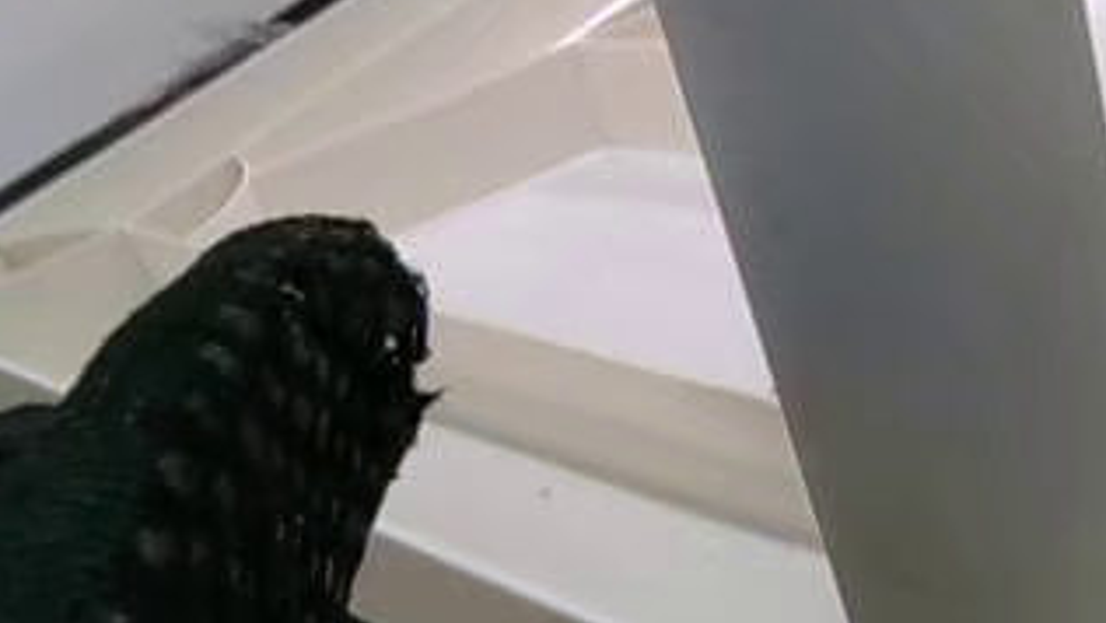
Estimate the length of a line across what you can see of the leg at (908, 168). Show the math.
True size ≈ 3.1 cm
Edges: (721, 216), (1104, 120)
Size in the image = √((1104 − 721)² + (216 − 120)²) = 395 px
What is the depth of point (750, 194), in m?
0.110
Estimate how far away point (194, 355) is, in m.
0.075
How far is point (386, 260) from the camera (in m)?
0.095
